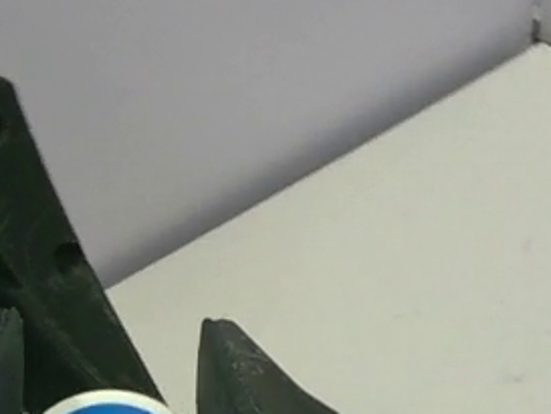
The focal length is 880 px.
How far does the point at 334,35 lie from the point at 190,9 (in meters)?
0.157

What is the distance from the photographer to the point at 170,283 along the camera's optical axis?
82.0 centimetres

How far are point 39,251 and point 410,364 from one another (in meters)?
0.584

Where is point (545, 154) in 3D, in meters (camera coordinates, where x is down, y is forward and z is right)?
(-0.048, 0.854, 0.242)

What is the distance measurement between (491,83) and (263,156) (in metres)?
0.251

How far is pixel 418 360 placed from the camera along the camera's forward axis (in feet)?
2.386

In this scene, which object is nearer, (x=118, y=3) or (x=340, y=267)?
(x=118, y=3)

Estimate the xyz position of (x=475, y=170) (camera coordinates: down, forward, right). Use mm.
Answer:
(-33, 855, 180)

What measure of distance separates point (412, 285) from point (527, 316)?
0.308 ft

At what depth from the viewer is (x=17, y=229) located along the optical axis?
0.563 ft

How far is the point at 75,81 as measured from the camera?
0.688m

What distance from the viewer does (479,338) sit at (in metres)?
0.733

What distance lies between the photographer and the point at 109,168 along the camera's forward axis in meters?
0.756

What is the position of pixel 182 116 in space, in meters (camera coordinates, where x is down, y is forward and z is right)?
(-0.079, 0.768, -0.083)

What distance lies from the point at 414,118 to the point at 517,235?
17.9cm

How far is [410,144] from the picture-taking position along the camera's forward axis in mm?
890

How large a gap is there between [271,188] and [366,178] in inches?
3.60

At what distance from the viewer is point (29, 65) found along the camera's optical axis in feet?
2.147

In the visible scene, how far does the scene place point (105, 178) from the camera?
762mm
